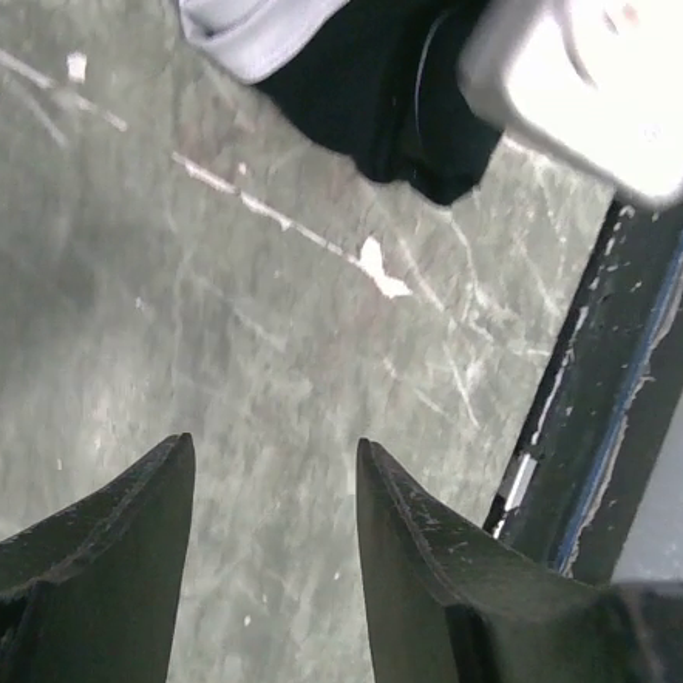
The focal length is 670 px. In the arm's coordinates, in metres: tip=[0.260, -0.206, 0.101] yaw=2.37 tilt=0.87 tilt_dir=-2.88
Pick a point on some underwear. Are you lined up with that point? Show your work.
Underwear: pixel (376, 96)
Spot straight below the gripper: (144, 386)
Error right in the image ≈ 0.080 m
Error up in the image ≈ 0.100 m
Image right, in the arm's axes = (cos(yaw), sin(yaw)) = (cos(2.37), sin(2.37)) = (-0.717, 0.697)
Image up, in the arm's axes = (-sin(yaw), cos(yaw)) = (-0.697, -0.717)
Move = error right × image right + error up × image up = 0.080 × (-0.717, 0.697) + 0.100 × (-0.697, -0.717) = (-0.127, -0.016) m
Goal = tip + move = (0.260, -0.206) + (-0.127, -0.016) = (0.133, -0.222) m
Length of the move = √((-0.127)² + (-0.016)²) = 0.128 m
Lined up (within 0.02 m)? 0.128 ≥ 0.02, so no
